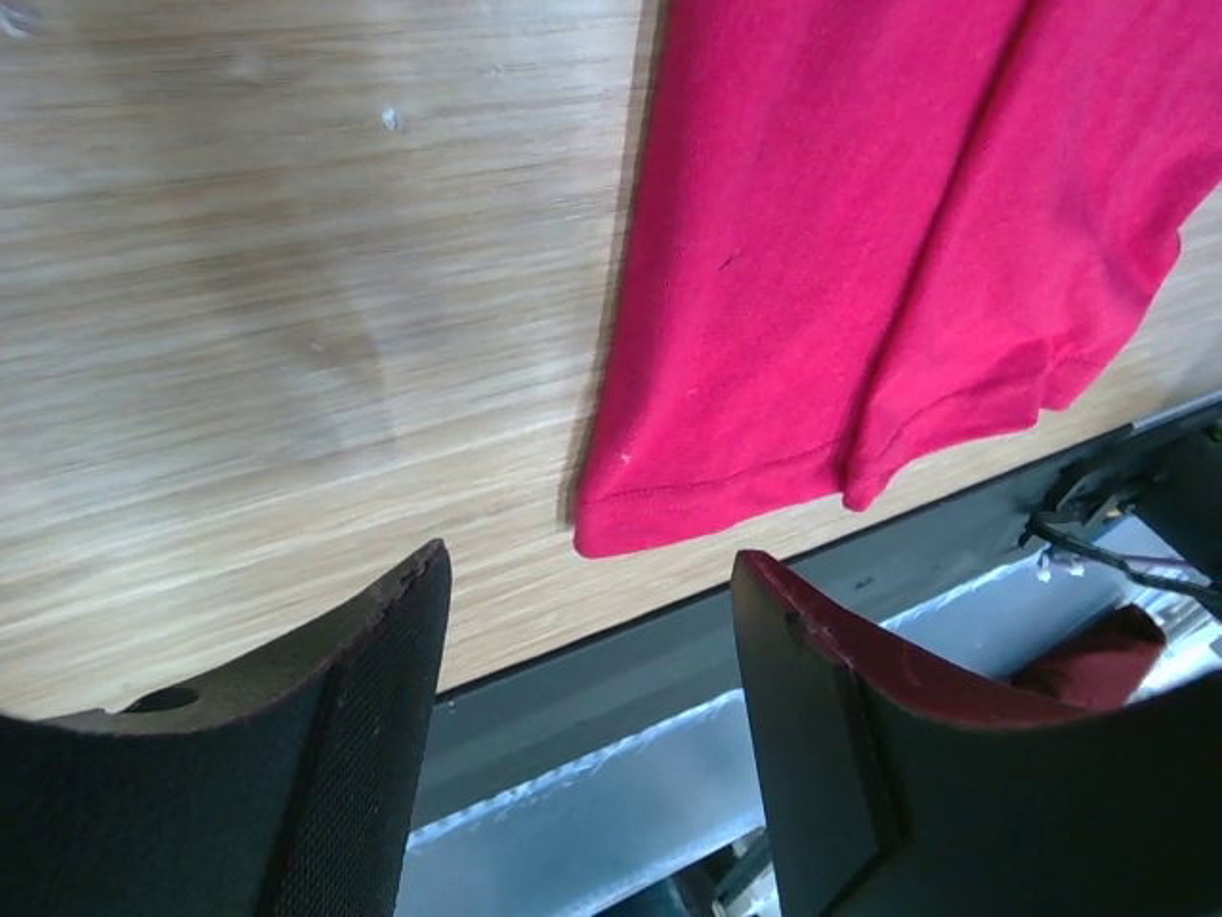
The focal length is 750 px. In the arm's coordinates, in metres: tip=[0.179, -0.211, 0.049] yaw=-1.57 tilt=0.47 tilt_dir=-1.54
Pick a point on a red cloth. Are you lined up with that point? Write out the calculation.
Red cloth: at (913, 205)
Spot straight below the gripper: (513, 418)
Offset right in the picture ≈ 0.098 m
Offset up in the picture ≈ 0.034 m
Picture right, in the arm's axes = (cos(yaw), sin(yaw)) = (cos(-1.57), sin(-1.57)) = (0.001, -1.000)
Picture up, in the arm's axes = (-sin(yaw), cos(yaw)) = (1.000, 0.001)
Move = offset right * picture right + offset up * picture up = 0.098 * (0.001, -1.000) + 0.034 * (1.000, 0.001) = (0.034, -0.098) m
Target = tip + move = (0.179, -0.211) + (0.034, -0.098) = (0.213, -0.309) m
Length of the move = sqrt(0.034^2 + (-0.098)^2) = 0.104 m
Lined up (within 0.02 m)? 0.104 >= 0.02, so no
